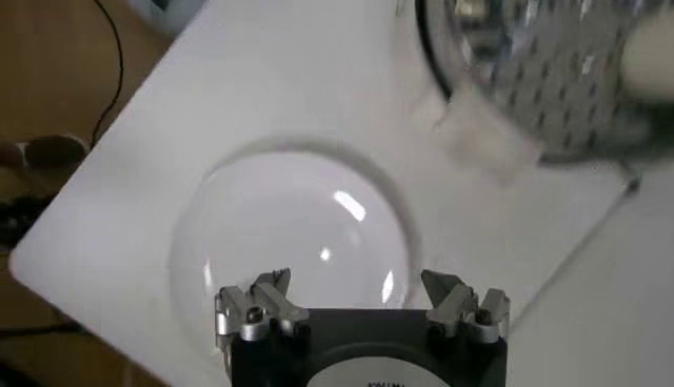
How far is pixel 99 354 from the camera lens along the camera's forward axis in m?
1.161

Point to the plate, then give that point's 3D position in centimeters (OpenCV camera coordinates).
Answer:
(284,226), at (-7.5, 4.2, 46.1)

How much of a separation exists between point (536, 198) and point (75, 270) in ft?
2.093

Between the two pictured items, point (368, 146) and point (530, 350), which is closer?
point (368, 146)

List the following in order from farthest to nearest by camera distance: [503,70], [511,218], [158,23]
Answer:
[158,23] > [511,218] > [503,70]

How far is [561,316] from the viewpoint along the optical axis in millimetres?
506

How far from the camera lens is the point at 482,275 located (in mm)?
492

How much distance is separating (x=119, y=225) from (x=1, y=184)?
3.356 ft

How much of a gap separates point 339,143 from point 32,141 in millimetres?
1155

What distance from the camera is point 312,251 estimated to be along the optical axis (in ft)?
1.536

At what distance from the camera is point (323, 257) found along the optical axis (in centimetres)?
47.0

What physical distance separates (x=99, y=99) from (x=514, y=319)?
1290mm

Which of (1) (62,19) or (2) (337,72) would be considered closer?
(2) (337,72)

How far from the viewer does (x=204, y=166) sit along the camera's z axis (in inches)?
17.78

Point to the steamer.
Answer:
[548, 79]

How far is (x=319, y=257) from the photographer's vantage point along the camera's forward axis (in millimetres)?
469

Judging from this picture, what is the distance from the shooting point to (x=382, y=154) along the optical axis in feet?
1.524

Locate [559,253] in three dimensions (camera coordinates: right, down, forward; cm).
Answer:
(31.7, 8.5, 49.5)

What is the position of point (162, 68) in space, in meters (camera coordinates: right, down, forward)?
(-0.227, -0.161, 0.436)
